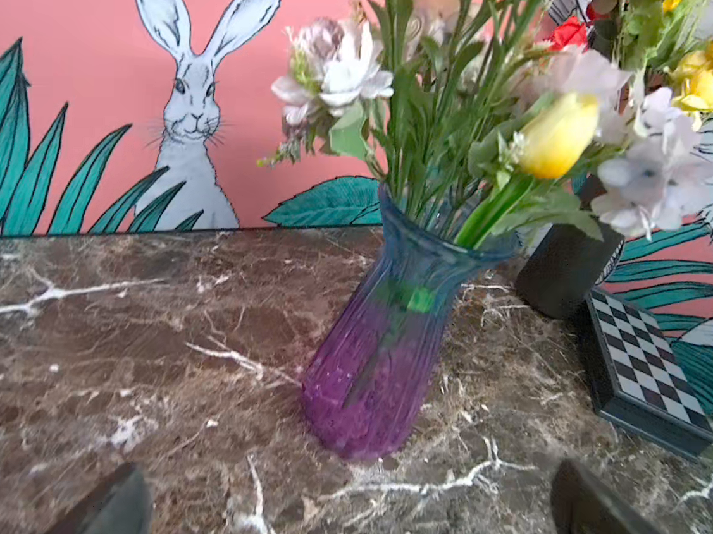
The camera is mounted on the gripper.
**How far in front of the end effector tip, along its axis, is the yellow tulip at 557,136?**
6.1in.

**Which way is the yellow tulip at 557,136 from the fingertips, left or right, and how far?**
4.3in right.

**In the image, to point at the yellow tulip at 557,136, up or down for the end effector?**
Up.

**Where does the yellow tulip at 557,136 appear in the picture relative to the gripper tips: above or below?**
Above.

